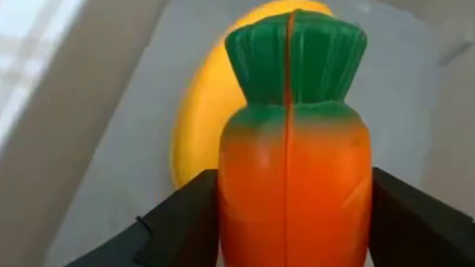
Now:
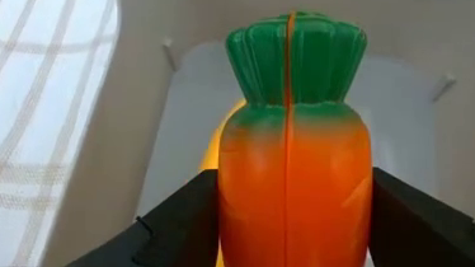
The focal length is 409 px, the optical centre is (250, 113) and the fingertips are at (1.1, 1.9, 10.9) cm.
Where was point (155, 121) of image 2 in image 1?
[153, 21]
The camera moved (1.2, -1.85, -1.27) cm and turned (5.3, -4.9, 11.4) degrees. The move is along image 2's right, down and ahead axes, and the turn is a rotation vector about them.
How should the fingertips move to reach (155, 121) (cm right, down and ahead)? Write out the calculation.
Same point in image 1: (153, 21)
Lens distortion: small
Without the rotation = (153, 21) rotated by (-5.3, 4.9, -11.4) degrees = (178, 78)
Parallax in y = 78 - 121 = -43 px
Pixels from centre = 78 - 113 = -35 px
Depth = (focal length · move down - pixels from centre · move ahead) / parallax = (409 · (-1.85) - (-35) · (-1.27)) / (-43) = (-756.65 - 44.45) / (-43) = -801.1 / (-43) = 18.6 cm
Right of the camera = (x - centre x) · depth / focal length = (155 - 250) · 18.6 / 409 = -4.3 cm
Down from the camera = (y - centre y) · depth / focal length = (121 - 113) · 18.6 / 409 = 0.4 cm
Offset = (right, down, depth) - fingertips = (-4.3, 0.4, 18.6) - (1.1, 1.9, 10.9) = (-5.4, -1.5, 7.7) cm
Would the fingertips close on that exact spot? no
